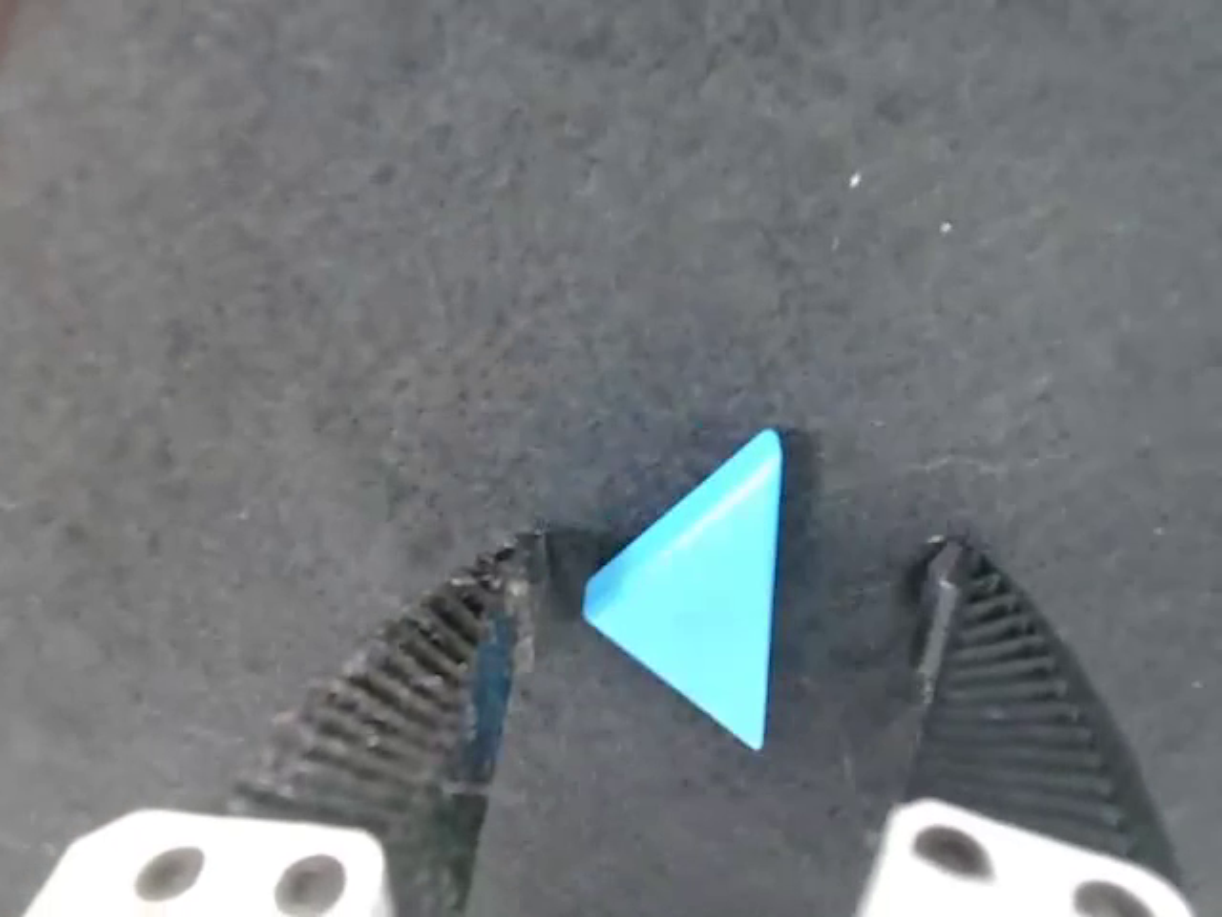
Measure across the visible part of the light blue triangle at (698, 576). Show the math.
Actual size ≈ 2.3 cm
Edge pixels: (608, 560), (777, 591)
Apparent size = √((777 - 608)² + (591 - 560)²) = 172 px
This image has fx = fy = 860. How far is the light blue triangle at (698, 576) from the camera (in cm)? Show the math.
Depth = focal length × actual size / apparent size = 860 × 2.3 / 172 = 11.5 cm
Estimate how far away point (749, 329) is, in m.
0.106
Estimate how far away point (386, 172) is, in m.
0.099
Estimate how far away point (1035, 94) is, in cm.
9.2
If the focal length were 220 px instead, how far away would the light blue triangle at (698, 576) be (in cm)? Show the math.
Depth = focal length × actual size / apparent size = 220 × 2.3 / 172 = 2.9 cm
